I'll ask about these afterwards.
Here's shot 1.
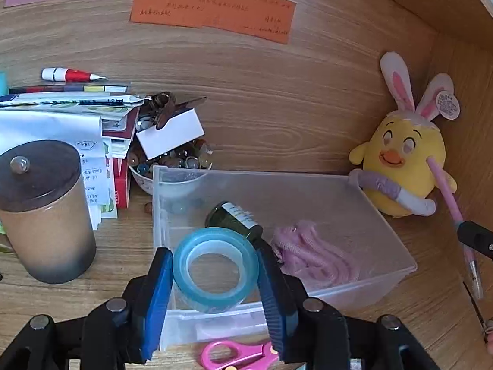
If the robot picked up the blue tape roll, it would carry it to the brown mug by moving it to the left in the frame.
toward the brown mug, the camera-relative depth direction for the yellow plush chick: closer
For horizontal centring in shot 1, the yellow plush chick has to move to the left.
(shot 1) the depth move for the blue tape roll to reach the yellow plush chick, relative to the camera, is farther
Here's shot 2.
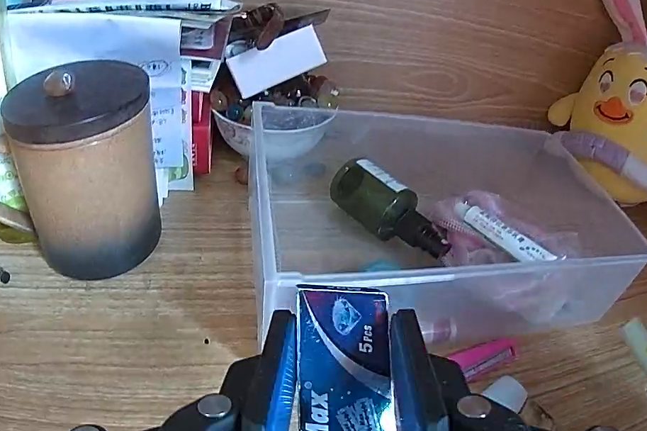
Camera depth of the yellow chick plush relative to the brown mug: farther.
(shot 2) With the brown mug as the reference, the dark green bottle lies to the right in the picture.
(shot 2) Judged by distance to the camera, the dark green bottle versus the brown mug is farther.
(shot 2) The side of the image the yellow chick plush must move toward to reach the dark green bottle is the left.
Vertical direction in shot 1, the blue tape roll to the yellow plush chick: up.
